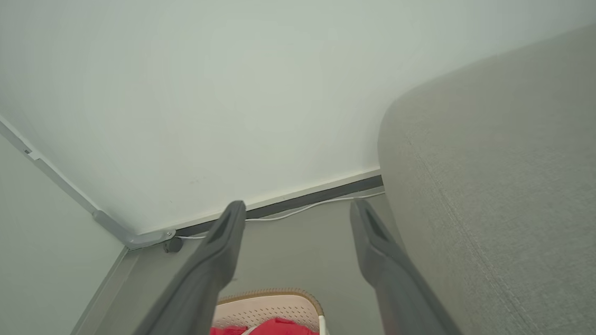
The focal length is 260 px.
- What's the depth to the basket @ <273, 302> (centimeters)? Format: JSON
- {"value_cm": 50.1}
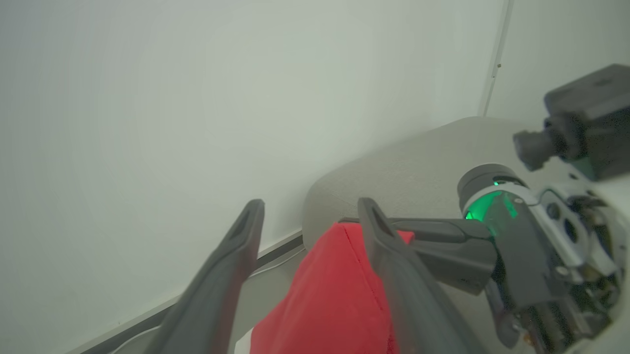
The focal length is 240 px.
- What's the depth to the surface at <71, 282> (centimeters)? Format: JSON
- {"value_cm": 49.8}
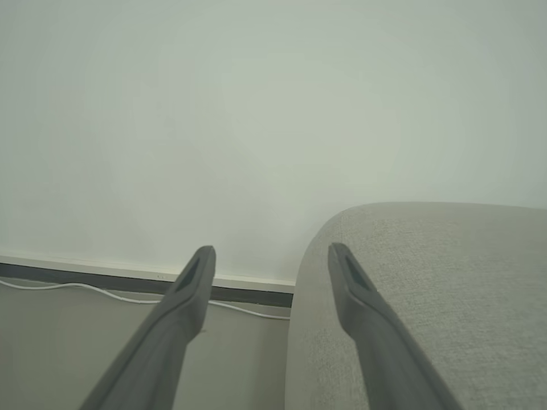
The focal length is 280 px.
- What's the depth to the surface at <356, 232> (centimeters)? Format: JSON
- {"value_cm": 29.5}
